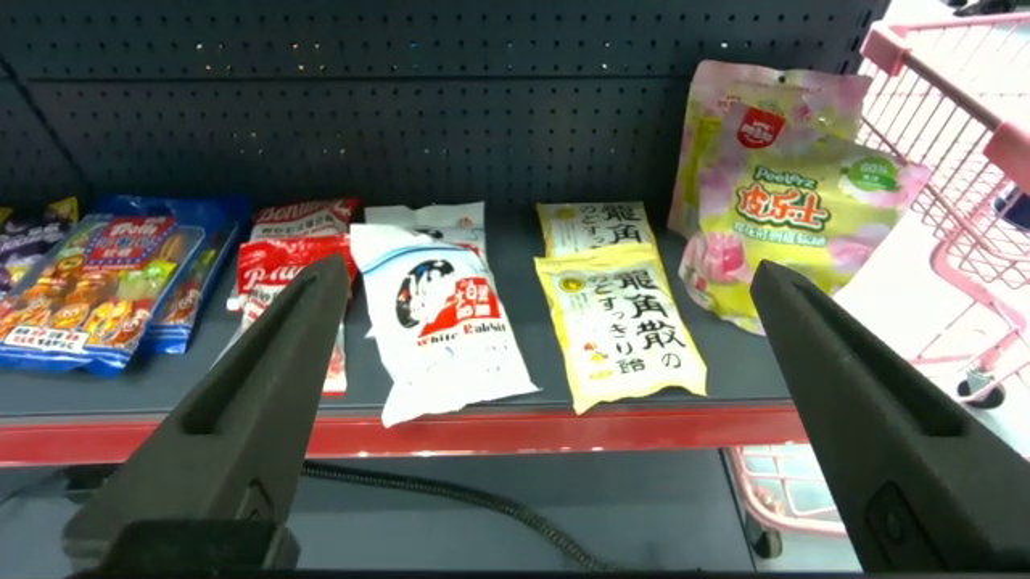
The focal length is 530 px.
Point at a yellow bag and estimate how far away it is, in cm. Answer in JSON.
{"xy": [620, 322], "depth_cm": 48.6}
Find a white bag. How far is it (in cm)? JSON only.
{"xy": [435, 314], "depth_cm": 46.2}
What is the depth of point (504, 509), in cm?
72.7
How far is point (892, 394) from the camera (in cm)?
8.9
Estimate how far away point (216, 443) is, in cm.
7.7
